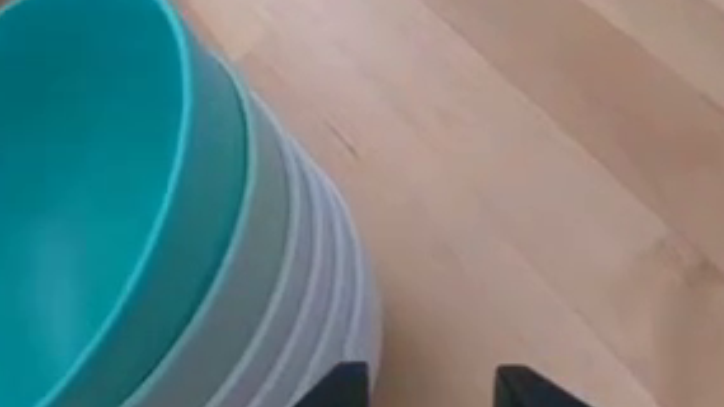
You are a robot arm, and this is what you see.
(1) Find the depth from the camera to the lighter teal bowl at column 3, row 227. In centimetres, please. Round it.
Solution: Roughly 27 centimetres from the viewpoint.
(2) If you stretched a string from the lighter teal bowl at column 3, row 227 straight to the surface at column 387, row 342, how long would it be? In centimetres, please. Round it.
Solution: It comes to 15 centimetres.
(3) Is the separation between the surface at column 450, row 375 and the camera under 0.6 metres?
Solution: yes
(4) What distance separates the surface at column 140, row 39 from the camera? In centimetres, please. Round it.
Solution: 24 centimetres, roughly.
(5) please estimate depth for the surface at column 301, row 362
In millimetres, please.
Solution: 213 millimetres.
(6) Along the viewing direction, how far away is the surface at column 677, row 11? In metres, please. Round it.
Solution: About 0.34 metres.
